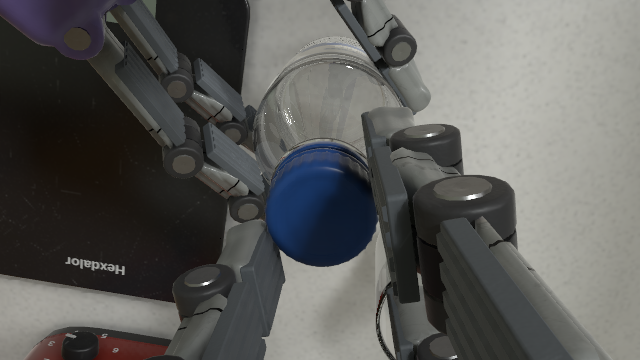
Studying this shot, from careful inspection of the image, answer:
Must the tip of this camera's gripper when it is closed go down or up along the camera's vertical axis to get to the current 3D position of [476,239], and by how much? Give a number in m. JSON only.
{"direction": "up", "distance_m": 0.018}

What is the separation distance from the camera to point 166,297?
0.39 meters

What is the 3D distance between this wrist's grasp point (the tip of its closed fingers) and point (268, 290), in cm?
1.5

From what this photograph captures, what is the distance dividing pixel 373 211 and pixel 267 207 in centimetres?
2.8

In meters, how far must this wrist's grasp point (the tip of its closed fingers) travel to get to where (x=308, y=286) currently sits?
0.26

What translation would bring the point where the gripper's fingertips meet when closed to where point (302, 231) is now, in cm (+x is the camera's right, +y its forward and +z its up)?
(-0.6, 0.6, 1.1)

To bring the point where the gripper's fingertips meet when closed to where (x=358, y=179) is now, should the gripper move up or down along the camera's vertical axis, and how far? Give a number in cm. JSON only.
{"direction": "up", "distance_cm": 2.5}

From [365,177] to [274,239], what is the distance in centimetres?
3.0

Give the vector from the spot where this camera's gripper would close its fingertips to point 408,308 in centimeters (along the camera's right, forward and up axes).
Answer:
(2.3, 0.9, -1.0)

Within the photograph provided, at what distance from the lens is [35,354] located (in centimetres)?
38.7

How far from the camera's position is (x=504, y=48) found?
34.5cm

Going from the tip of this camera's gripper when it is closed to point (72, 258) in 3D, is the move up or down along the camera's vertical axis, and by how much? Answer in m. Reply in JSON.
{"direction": "down", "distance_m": 0.029}

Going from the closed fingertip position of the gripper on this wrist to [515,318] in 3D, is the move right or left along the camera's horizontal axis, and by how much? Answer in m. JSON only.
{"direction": "right", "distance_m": 0.017}

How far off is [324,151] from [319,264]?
0.102 ft

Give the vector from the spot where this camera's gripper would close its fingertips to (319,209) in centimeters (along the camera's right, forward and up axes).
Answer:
(-0.2, 0.4, 1.7)

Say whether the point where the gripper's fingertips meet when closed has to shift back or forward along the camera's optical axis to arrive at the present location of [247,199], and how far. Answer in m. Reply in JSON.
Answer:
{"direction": "forward", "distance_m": 0.081}

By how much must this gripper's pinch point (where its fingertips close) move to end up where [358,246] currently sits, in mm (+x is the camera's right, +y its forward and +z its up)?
(9, 6, 7)

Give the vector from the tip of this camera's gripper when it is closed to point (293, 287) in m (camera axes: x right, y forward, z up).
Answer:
(-0.021, 0.259, -0.053)

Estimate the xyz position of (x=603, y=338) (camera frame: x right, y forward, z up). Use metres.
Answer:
(0.206, 0.407, -0.115)

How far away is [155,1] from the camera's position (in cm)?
32.7
